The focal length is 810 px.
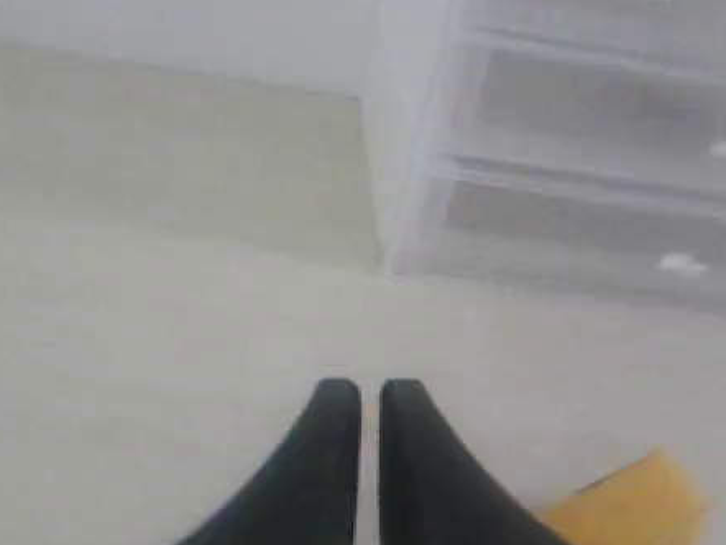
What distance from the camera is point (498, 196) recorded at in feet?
1.537

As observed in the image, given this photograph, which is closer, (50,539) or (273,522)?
(273,522)

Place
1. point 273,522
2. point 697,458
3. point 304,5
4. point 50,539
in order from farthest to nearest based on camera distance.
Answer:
point 304,5 > point 697,458 > point 50,539 > point 273,522

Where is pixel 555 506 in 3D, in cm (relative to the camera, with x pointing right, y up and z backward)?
(8.3, -10.0, -35.0)

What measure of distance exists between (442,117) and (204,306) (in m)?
0.163

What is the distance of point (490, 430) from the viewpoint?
39.4 cm

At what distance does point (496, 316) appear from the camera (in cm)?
47.3

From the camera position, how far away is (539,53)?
41.3 cm

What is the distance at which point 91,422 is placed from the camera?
34.9cm

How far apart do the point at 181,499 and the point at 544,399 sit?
7.58 inches

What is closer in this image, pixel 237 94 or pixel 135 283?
pixel 135 283

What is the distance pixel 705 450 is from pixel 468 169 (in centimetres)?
19.3

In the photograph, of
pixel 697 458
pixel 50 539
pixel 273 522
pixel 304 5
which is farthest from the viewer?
pixel 304 5

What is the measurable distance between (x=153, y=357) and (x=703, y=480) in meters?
0.274

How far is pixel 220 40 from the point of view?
642mm

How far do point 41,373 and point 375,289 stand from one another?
185 mm

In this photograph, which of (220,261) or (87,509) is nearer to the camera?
(87,509)

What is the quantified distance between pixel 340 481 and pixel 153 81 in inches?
23.39

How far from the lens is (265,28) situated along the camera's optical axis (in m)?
0.636

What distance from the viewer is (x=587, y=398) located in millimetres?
430

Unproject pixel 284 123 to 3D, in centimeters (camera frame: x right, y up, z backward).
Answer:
(-6.0, 11.4, -62.0)

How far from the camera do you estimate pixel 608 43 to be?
418mm

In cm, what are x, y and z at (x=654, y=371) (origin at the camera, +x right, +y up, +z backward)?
(16.6, -5.7, -46.1)
